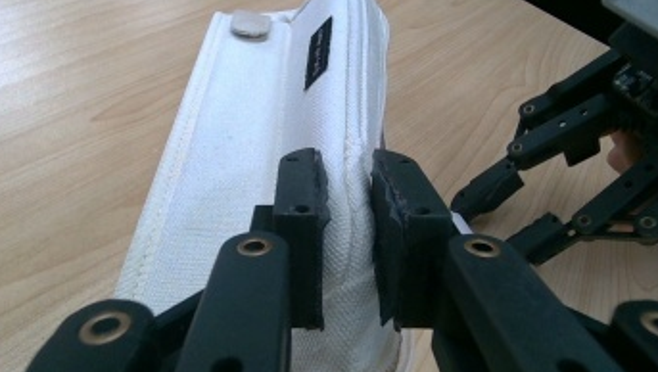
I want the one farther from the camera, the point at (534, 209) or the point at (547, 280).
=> the point at (534, 209)
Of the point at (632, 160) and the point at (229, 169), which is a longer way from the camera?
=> the point at (632, 160)
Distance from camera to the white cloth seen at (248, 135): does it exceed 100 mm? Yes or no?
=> yes
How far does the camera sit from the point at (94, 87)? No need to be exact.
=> approximately 232 mm
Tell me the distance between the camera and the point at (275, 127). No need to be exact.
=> approximately 206 mm
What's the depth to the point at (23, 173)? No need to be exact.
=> approximately 187 mm
